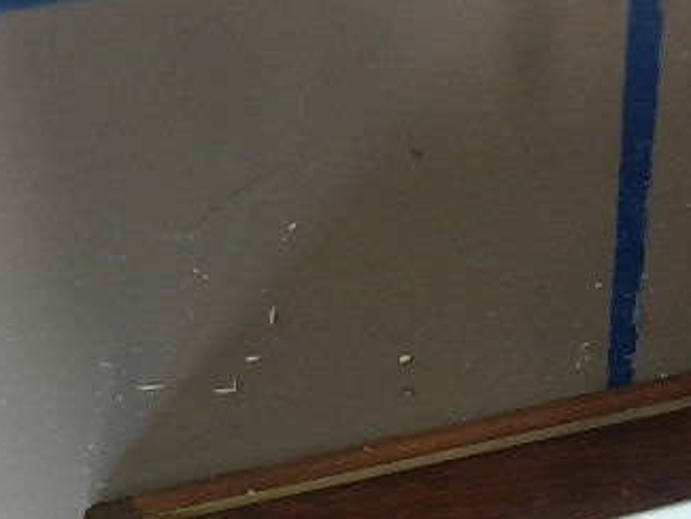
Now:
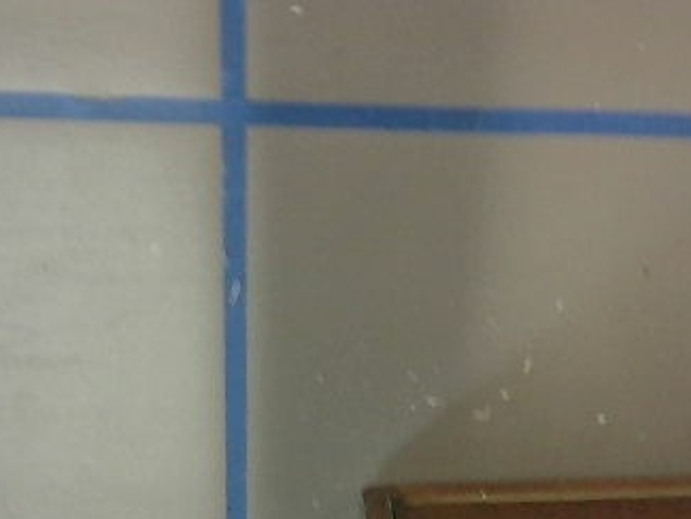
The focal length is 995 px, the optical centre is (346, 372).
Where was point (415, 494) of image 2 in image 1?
[156, 507]
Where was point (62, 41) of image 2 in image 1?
out of view
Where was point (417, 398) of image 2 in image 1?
[124, 387]
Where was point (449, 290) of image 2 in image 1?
[111, 237]
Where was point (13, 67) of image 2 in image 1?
out of view
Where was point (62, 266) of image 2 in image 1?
out of view
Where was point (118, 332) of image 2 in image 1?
out of view
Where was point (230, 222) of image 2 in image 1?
out of view
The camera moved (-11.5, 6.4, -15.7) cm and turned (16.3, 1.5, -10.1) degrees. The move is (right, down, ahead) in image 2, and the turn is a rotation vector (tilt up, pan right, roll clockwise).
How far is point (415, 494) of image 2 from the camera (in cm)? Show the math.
In image 1: (156, 507)
Lens distortion: small
Corrected for the turn = (156, 507) rotated by (-16.3, -1.5, 10.1) degrees = (64, 773)
Parallax in x = 64 − 415 = -351 px
Pixels from centre = 64 − 346 = -282 px
Depth = (focal length × move right − pixels from centre × move ahead) / parallax = (995 × (-11.5) − (-282) × (-15.7)) / (-351) = (-11442.5 − 4427.4) / (-351) = -15869.9 / (-351) = 45.2 cm
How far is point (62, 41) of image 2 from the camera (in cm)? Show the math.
In image 1: out of view, so can't triangulate
Depth ≈ 37.6 cm
